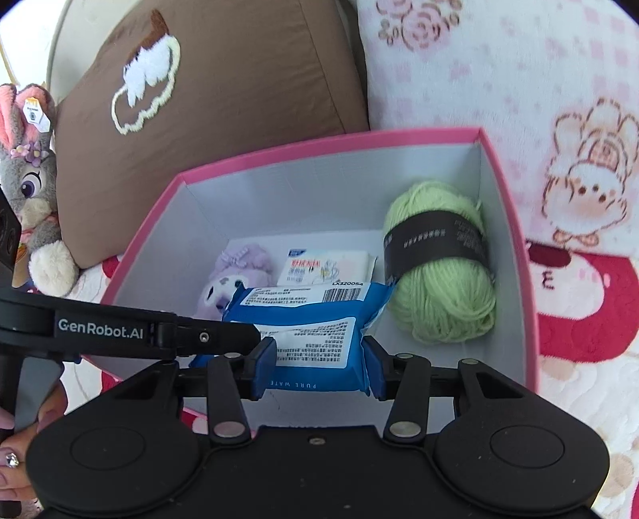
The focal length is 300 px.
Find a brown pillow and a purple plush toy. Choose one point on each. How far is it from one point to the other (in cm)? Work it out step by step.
Brown pillow: at (231, 78), depth ≈ 20.0 cm
Purple plush toy: at (245, 265), depth ≈ 27.0 cm
Offset in the image plane ≈ 15.4 cm
Depth offset = 27.0 - 20.0 = 7.0 cm
Total distance = √(offset in the image plane² + depth offset²) = √(15.4² + 7.0²) = 16.9 cm
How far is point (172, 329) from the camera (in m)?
0.108
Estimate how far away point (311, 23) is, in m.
0.169
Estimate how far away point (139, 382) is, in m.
0.072
